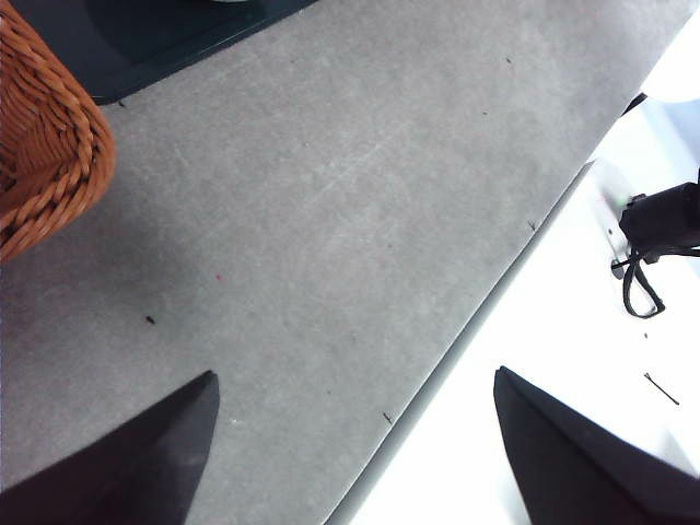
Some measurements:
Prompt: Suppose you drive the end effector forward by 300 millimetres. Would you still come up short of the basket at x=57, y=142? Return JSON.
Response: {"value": false}

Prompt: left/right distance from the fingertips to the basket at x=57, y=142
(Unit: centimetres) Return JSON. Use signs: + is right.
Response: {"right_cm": -13.1}

